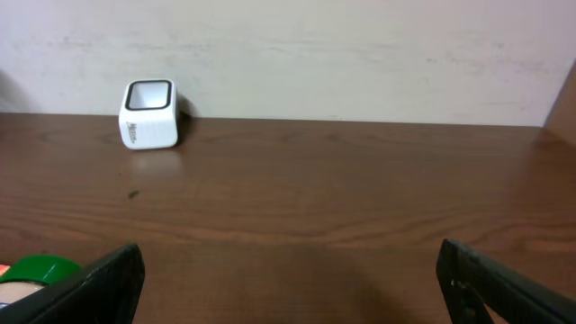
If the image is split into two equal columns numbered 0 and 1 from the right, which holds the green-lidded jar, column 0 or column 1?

column 1

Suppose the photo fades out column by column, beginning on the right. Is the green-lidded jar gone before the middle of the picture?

no

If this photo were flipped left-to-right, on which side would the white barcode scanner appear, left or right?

right

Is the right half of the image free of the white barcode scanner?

yes

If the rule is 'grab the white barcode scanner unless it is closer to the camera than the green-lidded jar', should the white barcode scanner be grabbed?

yes

